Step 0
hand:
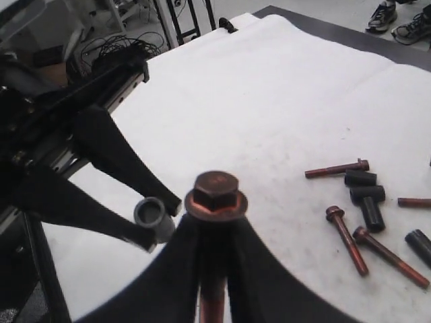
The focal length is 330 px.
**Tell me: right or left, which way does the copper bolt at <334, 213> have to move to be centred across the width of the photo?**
left

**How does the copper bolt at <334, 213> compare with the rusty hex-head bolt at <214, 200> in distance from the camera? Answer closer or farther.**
farther

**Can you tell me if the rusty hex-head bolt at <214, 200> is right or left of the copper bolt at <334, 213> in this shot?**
left

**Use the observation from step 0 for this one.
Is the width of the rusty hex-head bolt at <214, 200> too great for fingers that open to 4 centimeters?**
no

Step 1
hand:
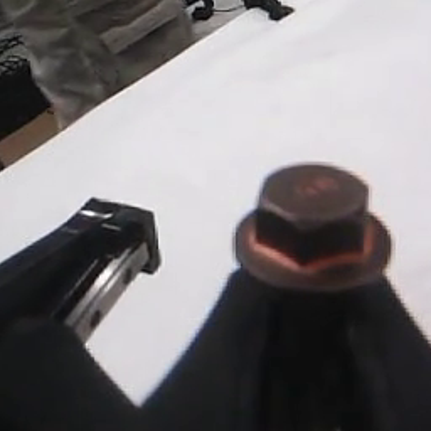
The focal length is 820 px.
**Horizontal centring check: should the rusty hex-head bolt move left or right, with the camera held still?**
left

